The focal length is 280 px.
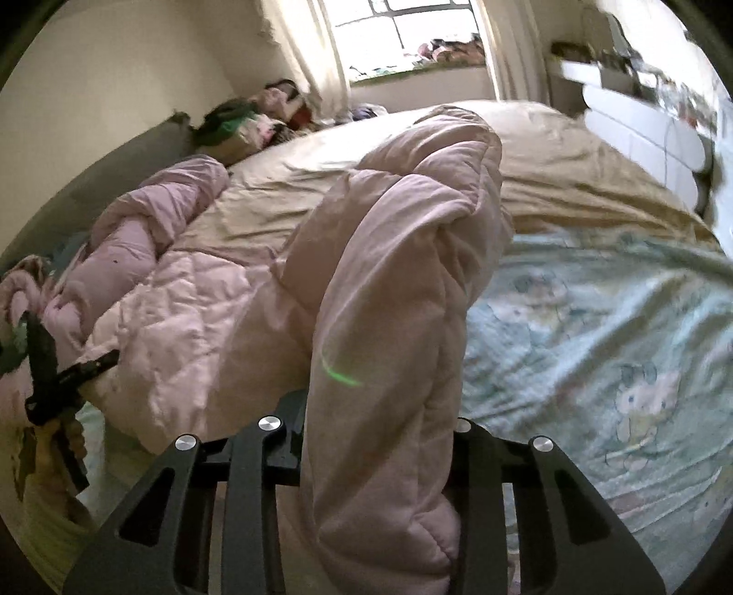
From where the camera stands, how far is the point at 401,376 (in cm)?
6.8

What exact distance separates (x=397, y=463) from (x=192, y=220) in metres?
1.199

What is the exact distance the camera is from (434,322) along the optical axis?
0.244ft

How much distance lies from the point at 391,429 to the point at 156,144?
2.121m

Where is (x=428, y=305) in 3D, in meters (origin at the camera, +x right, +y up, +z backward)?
(0.017, -0.002, -0.076)

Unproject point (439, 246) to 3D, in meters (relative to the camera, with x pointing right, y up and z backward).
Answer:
(0.022, 0.015, -0.082)

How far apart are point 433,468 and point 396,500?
13mm

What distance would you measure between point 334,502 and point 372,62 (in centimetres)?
303.6

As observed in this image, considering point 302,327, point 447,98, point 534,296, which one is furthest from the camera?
point 447,98

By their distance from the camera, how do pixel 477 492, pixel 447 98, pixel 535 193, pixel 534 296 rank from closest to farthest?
pixel 477 492 < pixel 534 296 < pixel 535 193 < pixel 447 98

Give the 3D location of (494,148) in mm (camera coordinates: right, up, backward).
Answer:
(70, 82, -127)

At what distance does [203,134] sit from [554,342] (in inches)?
86.72

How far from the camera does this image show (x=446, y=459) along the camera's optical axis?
0.063 m

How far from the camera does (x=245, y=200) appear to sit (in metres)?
0.848

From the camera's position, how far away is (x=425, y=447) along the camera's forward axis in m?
0.064

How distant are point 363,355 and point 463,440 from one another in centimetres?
3.9

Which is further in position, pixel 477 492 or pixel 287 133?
pixel 287 133

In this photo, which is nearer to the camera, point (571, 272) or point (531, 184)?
point (571, 272)

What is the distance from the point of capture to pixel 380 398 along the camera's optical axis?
66 mm

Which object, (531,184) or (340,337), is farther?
(531,184)

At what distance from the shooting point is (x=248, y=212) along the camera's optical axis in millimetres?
748

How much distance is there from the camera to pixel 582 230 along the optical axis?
0.299m

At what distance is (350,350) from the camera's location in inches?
2.89
